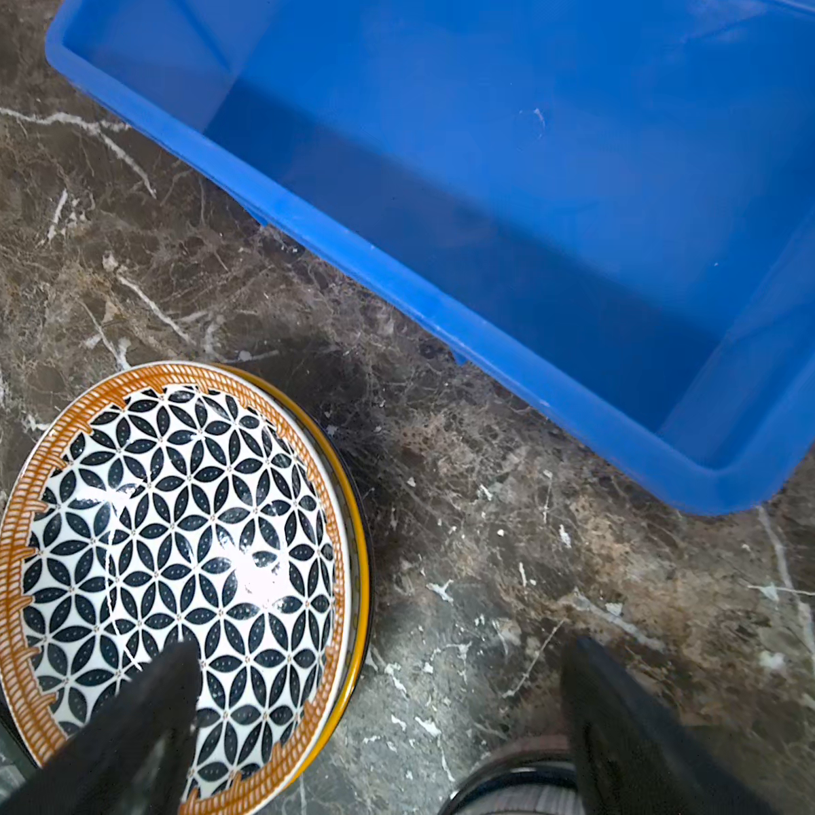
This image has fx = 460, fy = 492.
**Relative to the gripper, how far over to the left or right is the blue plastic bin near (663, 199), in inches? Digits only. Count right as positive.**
5.6

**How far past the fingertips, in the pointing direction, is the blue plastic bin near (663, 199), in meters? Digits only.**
0.179

